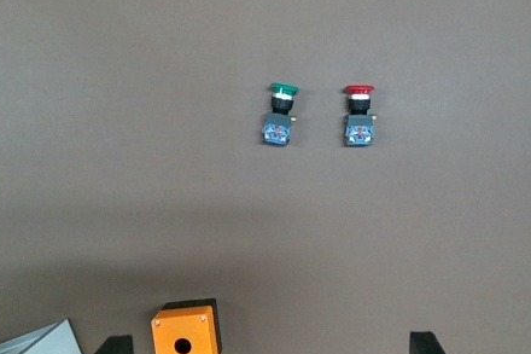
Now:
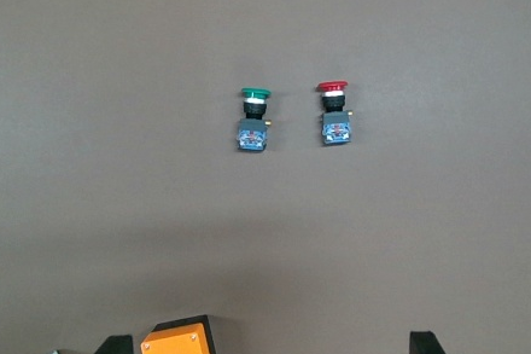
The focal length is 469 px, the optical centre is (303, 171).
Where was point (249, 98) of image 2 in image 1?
[277, 93]
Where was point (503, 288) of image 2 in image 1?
[504, 300]
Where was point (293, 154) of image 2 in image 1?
[315, 151]
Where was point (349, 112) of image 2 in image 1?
[373, 116]
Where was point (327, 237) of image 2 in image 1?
[339, 235]
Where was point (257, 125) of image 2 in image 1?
[283, 120]
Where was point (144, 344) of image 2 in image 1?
[154, 321]
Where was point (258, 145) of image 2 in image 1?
[282, 140]
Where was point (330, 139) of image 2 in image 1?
[352, 140]
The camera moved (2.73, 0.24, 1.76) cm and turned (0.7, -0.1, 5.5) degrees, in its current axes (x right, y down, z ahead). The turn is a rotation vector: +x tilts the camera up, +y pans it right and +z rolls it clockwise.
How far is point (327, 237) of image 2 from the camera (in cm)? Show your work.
Match in image 1: (339, 235)
Lens distortion: small
Corrected for the turn = (339, 235) rotated by (-0.7, 0.1, -5.5) degrees = (346, 237)
Disparity in x = 346 - 327 = 19 px
Pixels from centre = 346 - 303 = 43 px
Depth = (focal length × move right - pixels from centre × move ahead) / disparity = (469 × 2.73 - 43 × 1.76) / 19 = (1280.37 - 75.68) / 19 = 1204.69 / 19 = 63.4 cm
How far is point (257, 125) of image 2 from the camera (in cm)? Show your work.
Match in image 1: (283, 120)
Lens distortion: small
Corrected for the turn = (283, 120) rotated by (-0.7, 0.1, -5.5) degrees = (279, 128)
Disparity in x = 279 - 257 = 22 px
Pixels from centre = 279 - 303 = -24 px
Depth = (focal length × move right - pixels from centre × move ahead) / disparity = (469 × 2.73 - (-24) × 1.76) / 22 = (1280.37 - (-42.24)) / 22 = 1322.61 / 22 = 60.1 cm
